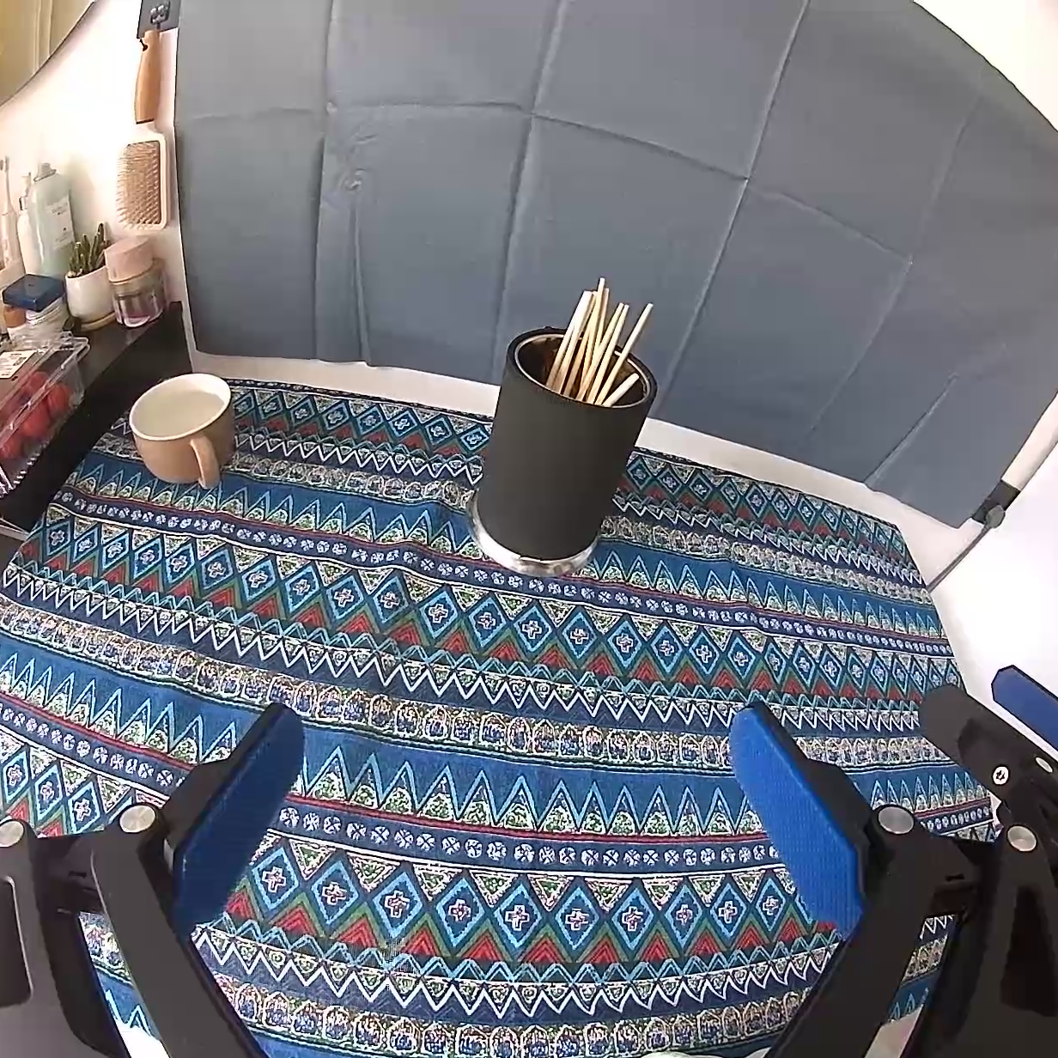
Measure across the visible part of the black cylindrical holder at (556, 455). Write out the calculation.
Actual size ≈ 9.9 cm
Opposite edges: (491, 433), (620, 479)
Size in pixels = sqrt((620 - 491)^2 + (479 - 433)^2) = 137 px
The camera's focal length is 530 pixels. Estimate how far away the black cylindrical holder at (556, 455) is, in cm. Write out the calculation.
Distance = focal length * actual size / size in pixels = 530 * 9.9 / 137 = 38.3 cm
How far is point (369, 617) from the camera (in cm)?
37.5
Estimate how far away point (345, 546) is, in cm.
41.3
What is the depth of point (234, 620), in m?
0.350
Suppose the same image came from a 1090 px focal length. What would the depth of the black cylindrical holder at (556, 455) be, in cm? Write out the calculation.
Distance = focal length * actual size / size in pixels = 1090 * 9.9 / 137 = 78.8 cm
